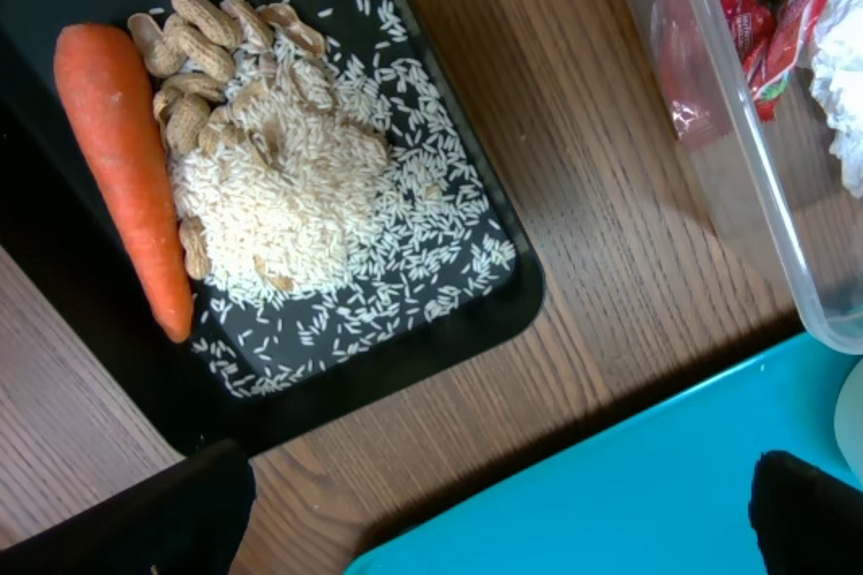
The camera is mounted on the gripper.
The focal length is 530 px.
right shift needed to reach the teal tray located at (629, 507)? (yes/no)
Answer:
Yes
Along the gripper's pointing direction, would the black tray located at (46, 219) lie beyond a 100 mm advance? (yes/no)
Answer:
Yes
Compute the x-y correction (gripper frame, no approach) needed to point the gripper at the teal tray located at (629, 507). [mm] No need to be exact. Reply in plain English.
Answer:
Go 73 mm right and 178 mm down.
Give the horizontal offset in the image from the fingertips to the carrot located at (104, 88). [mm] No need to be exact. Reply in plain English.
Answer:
About 152 mm left, I think.
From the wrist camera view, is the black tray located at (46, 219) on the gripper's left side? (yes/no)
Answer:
Yes
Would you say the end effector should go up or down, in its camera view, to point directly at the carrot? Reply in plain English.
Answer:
Nudge it up.
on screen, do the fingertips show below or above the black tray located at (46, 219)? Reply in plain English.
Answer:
The fingertips appear below the black tray located at (46, 219) in the frame.
